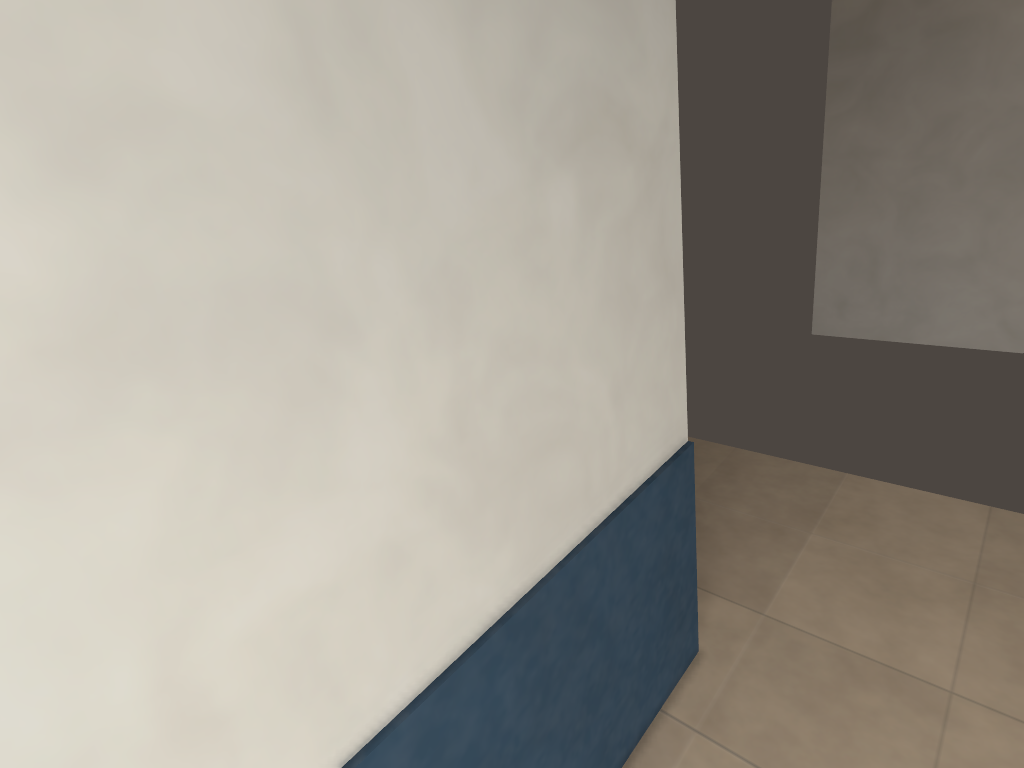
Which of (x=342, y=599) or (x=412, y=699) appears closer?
(x=342, y=599)

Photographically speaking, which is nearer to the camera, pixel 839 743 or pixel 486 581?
pixel 486 581

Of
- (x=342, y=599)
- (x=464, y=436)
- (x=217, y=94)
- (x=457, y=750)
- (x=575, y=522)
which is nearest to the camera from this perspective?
(x=217, y=94)

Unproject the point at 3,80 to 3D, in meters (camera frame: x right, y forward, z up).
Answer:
(-0.480, 0.531, 0.287)

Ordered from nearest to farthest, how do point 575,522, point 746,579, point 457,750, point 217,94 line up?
point 217,94 → point 457,750 → point 575,522 → point 746,579

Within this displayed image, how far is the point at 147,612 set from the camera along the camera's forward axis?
0.697 meters

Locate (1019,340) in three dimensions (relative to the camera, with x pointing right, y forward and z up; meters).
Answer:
(3.622, 4.015, 0.310)

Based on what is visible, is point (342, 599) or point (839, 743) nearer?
point (342, 599)

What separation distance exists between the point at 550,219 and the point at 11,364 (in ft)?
2.876

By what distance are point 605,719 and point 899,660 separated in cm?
114.1

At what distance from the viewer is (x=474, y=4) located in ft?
3.016

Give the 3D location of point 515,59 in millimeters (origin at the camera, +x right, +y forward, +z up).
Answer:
(6, 1004, 579)

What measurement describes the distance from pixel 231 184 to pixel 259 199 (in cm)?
3.6

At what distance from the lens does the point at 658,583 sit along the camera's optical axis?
1.761m

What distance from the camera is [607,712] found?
1638 millimetres

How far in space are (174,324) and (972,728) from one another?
239.3 cm

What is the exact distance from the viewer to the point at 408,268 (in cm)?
90.5

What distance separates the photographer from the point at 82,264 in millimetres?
597

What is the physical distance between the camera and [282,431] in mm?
790

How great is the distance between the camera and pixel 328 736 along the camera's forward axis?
0.933 metres

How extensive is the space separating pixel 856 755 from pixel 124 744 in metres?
1.953

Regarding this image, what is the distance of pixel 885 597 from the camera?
2233mm

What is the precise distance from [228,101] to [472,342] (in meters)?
0.520
